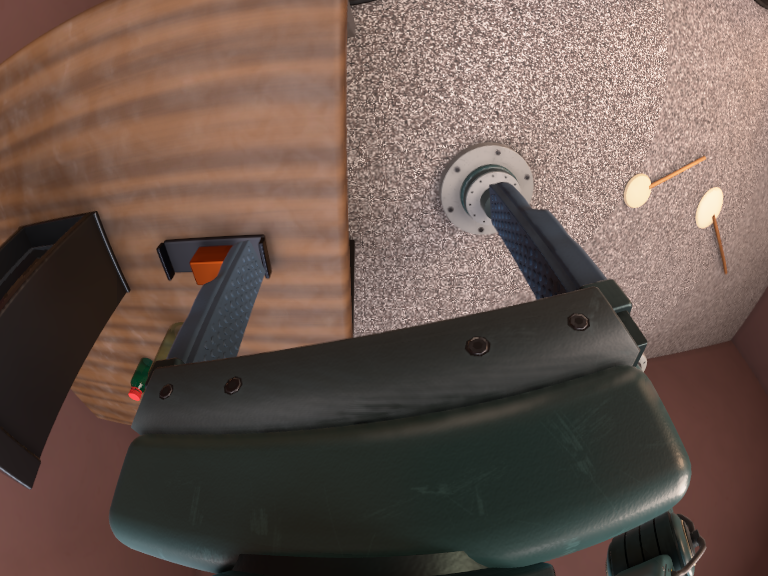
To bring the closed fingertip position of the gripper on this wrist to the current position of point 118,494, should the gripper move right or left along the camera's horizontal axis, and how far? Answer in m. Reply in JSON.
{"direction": "left", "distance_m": 0.048}

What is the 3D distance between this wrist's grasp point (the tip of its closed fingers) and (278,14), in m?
0.257

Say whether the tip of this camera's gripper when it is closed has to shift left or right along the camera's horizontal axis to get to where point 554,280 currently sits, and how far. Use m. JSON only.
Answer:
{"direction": "right", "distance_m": 0.055}

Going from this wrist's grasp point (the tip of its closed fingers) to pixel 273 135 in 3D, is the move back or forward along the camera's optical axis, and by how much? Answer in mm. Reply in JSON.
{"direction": "forward", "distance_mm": 161}

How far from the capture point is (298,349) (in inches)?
2.74

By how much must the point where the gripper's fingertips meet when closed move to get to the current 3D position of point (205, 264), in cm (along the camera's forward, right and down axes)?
(20.2, -19.8, 0.0)

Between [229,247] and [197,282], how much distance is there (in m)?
0.059

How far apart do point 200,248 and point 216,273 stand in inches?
1.71

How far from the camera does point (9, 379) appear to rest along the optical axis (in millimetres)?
181

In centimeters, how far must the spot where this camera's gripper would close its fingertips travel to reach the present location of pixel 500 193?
5.9

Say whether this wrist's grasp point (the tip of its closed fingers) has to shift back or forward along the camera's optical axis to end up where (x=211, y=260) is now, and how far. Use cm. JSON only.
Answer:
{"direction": "forward", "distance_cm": 20.2}

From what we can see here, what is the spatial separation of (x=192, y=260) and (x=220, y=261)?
38 mm

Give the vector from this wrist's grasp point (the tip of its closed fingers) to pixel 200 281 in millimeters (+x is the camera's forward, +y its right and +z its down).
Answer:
(217, -213, 19)

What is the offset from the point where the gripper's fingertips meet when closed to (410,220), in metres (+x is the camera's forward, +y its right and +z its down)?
(1.188, 0.112, -0.243)

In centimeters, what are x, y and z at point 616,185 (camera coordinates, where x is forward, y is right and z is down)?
(124.5, 105.5, -46.5)

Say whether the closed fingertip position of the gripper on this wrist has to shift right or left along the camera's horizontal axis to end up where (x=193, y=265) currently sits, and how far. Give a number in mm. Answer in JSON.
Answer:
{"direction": "left", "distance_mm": 214}

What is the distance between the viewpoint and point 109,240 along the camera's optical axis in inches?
14.36

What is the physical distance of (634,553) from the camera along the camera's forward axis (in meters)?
0.157

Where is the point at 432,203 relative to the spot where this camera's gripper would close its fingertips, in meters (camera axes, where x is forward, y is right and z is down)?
(1.143, 0.196, -0.304)

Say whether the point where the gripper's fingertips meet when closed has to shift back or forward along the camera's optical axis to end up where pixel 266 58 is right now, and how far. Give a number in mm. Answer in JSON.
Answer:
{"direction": "forward", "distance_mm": 109}
